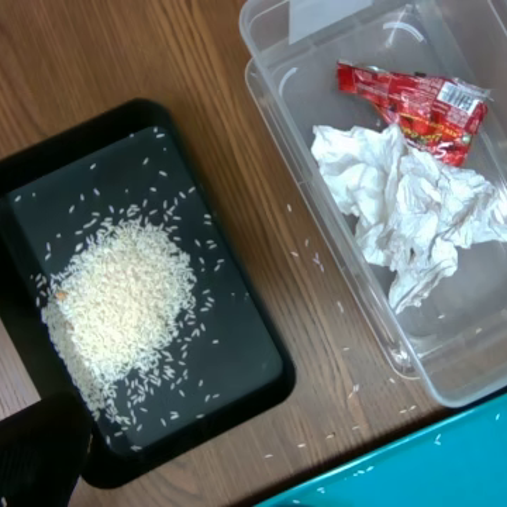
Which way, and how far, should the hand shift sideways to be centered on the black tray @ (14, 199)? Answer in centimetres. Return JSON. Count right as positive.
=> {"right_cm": -25.2}
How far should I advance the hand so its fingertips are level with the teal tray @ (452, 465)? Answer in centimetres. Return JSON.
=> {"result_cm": 21.8}
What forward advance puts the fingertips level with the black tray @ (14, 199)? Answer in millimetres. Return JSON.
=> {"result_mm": 298}
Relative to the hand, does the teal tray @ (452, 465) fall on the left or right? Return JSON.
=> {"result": "right"}
